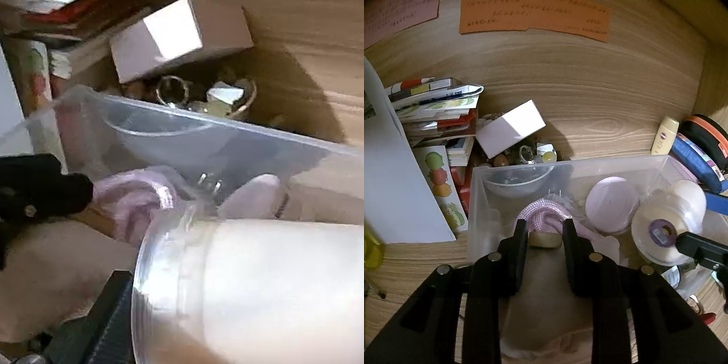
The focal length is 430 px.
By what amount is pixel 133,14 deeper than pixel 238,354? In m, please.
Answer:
Relative to the camera, pixel 133,14 is deeper than pixel 238,354 by 0.186 meters.
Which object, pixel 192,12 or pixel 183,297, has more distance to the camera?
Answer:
Looking at pixel 192,12 and pixel 183,297, the one further back is pixel 192,12.
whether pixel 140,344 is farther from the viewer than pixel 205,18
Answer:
no
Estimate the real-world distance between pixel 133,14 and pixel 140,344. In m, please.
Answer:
The distance from pixel 133,14 to pixel 140,344 is 0.245 meters.
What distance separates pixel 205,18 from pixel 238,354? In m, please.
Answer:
The straight-line distance between pixel 205,18 and pixel 238,354 is 0.205 meters.
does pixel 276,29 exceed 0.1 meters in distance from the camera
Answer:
yes
